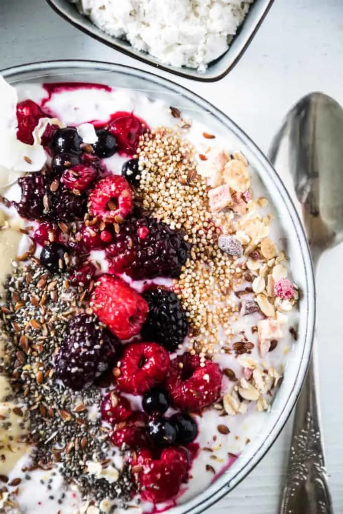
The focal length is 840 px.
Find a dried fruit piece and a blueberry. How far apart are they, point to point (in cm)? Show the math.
Dried fruit piece: at (268, 334), depth ≈ 28.2 cm
Blueberry: at (161, 431), depth ≈ 27.0 cm
Offset in the image plane ≈ 4.7 cm
Depth offset = 28.2 - 27.0 = 1.2 cm
Total distance = √(offset in the image plane² + depth offset²) = √(4.7² + 1.2²) = 4.9 cm
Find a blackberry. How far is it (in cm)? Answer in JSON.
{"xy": [147, 249], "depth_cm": 27.4}
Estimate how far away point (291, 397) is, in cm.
28.4
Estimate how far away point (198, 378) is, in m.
0.274
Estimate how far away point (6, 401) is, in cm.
27.5
